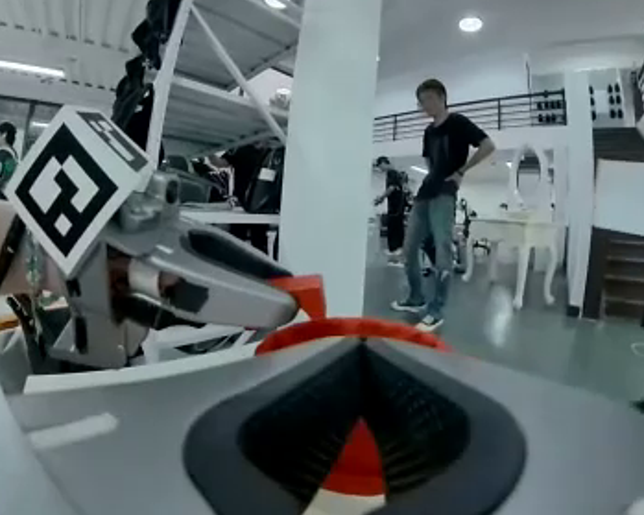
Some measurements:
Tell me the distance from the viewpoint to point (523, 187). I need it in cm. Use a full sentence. Looking through the camera, point (523, 187) is about 492 centimetres away.
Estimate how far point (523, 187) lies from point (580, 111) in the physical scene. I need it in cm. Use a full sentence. A straight line from point (580, 111) to point (523, 187) would be 404 centimetres long.
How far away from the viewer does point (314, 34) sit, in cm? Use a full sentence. The distance between the lens and point (314, 34) is 83 centimetres.
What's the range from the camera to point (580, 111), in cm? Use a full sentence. Seen from the camera, point (580, 111) lies at a depth of 152 centimetres.
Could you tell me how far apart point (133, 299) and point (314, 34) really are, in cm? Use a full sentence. The real-world distance between point (133, 299) and point (314, 34) is approximately 108 centimetres.
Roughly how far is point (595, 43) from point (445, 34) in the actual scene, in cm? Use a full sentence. As the crow flies, point (595, 43) to point (445, 34) is 355 centimetres.
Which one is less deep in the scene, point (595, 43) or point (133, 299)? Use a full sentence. For point (595, 43) versus point (133, 299), closer to the camera is point (133, 299).
